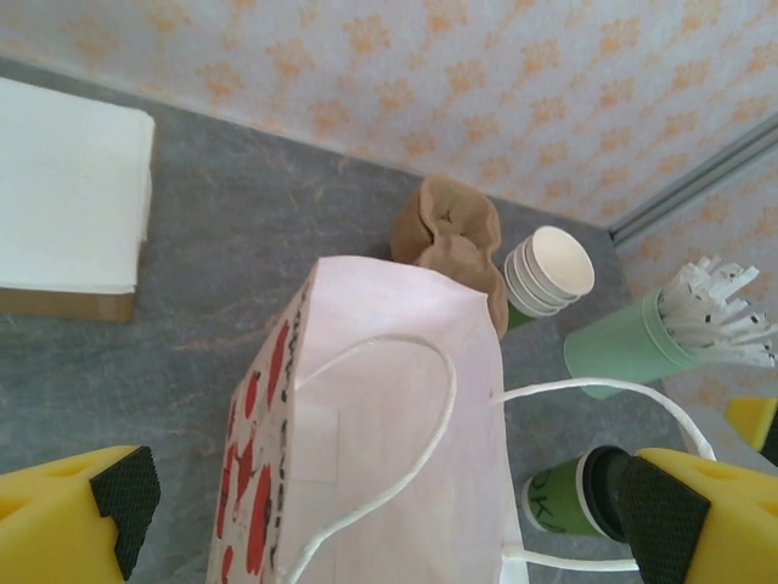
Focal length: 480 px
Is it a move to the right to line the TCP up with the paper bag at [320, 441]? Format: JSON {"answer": false}
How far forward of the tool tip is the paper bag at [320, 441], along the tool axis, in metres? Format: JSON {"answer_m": 0.289}
